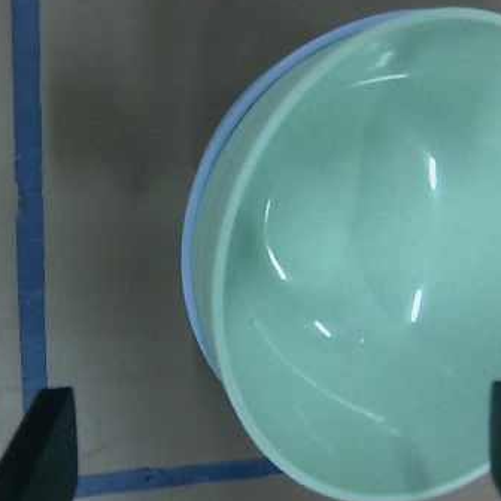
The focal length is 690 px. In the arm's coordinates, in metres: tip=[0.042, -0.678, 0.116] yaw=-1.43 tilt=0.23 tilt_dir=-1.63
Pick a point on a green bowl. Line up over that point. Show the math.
Green bowl: at (404, 218)
Spot straight below the gripper: (188, 249)
Gap right in the image ≈ 0.086 m
Gap up in the image ≈ 0.010 m
Image right, in the arm's axes = (cos(yaw), sin(yaw)) = (cos(-1.43), sin(-1.43)) = (0.140, -0.990)
Image up, in the arm's axes = (-sin(yaw), cos(yaw)) = (0.990, 0.140)
Move = gap right × image right + gap up × image up = 0.086 × (0.140, -0.990) + 0.010 × (0.990, 0.140) = (0.022, -0.084) m
Goal = tip + move = (0.042, -0.678) + (0.022, -0.084) = (0.064, -0.762) m
Distance to move = √(0.022² + (-0.084)²) = 0.087 m
Lined up already (within 0.02 m)? 0.087 ≥ 0.02, so no
